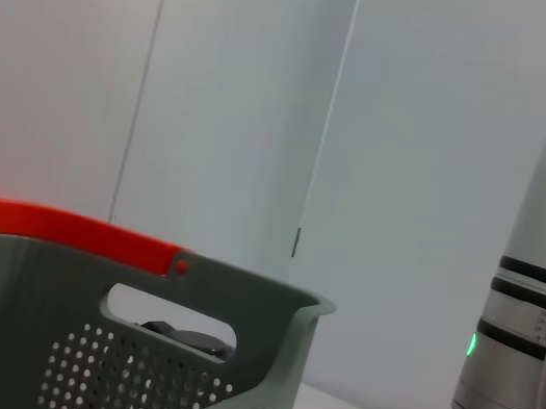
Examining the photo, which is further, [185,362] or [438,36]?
[438,36]

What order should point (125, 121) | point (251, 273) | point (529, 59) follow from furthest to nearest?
point (529, 59) → point (125, 121) → point (251, 273)

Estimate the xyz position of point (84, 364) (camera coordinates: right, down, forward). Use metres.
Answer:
(-0.135, 0.115, 0.457)

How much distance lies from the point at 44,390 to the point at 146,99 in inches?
10.02

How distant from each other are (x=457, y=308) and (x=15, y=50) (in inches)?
24.43

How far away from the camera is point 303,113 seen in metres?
0.843

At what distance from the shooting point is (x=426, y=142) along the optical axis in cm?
85.7

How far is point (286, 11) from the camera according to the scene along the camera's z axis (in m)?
0.746

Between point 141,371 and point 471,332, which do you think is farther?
point 471,332

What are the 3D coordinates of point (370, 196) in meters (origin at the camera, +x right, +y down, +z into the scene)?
(0.136, -0.012, 0.878)

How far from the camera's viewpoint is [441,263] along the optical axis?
84.0 cm

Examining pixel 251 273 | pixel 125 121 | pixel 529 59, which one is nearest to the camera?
pixel 251 273

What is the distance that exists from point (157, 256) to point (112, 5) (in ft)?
0.682

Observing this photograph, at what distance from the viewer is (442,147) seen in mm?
850

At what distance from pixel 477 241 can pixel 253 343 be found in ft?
1.661

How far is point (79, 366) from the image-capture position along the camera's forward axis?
458 mm

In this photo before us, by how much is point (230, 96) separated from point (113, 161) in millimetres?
181

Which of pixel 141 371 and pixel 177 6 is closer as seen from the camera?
pixel 141 371

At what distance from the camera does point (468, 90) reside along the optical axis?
0.844 metres

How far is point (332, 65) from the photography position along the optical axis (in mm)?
889

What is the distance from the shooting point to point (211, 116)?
656 millimetres

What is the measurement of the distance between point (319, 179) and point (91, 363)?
51.2 cm

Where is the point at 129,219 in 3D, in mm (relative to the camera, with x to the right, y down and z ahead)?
(-130, 13, 577)
